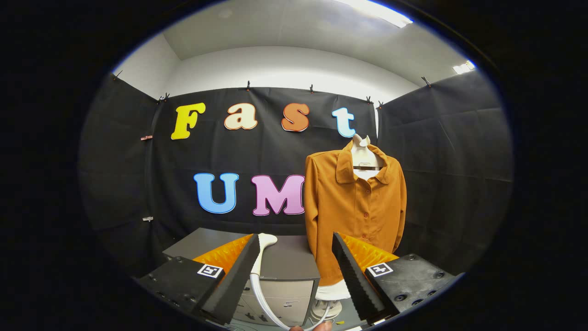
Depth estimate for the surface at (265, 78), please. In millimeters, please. ~962mm
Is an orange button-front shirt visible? yes
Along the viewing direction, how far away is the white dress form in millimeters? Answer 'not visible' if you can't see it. ~516mm
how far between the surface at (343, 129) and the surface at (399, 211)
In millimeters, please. ~807mm
